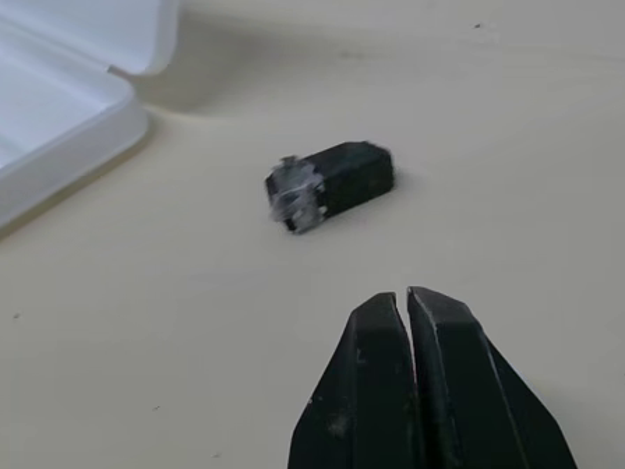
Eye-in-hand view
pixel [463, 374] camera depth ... 6.7 centimetres.
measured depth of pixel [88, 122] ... 20.3 centimetres.
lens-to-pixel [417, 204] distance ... 17.2 centimetres.
